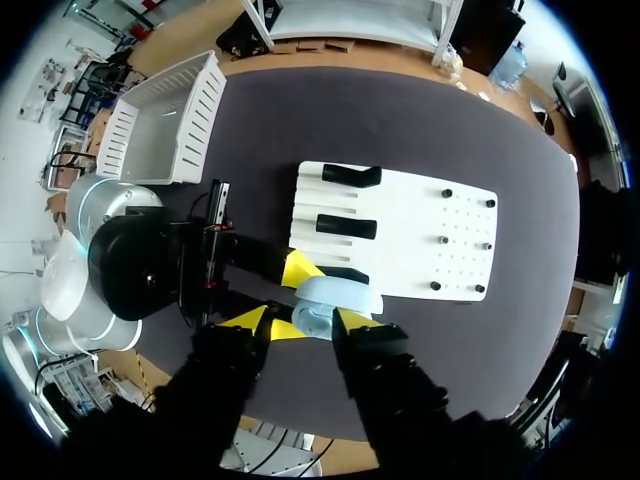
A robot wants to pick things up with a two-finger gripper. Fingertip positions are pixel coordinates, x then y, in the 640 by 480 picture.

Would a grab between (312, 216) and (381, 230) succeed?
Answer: Yes

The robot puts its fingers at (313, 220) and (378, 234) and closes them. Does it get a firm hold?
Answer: Yes

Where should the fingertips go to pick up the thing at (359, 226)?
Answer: [[343, 244], [348, 209]]

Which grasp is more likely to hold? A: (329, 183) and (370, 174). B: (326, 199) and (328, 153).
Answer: B

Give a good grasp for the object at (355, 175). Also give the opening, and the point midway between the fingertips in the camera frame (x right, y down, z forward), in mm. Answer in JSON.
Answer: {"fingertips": [[348, 195], [352, 162]], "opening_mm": 42, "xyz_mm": [53, -67, 249]}

